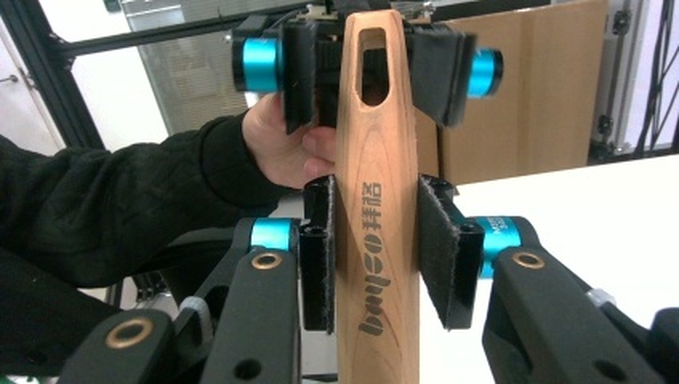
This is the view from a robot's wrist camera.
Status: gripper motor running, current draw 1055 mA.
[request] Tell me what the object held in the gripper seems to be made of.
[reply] It seems to be made of wood.
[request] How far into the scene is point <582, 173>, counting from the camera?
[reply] Estimated at 54.5 cm.
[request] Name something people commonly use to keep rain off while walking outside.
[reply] People commonly use an umbrella to keep the rain off.
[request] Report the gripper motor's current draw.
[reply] The gripper motor is drawing 1055 mA.
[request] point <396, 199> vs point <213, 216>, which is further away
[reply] That would be point <213, 216>.
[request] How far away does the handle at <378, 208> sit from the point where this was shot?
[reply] Somewhere near 9.5 cm.
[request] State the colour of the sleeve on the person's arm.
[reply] The sleeve is black.
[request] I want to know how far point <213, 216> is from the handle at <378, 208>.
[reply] approx 27.0 cm
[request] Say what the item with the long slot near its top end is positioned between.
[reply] Between the black gripper jaws.
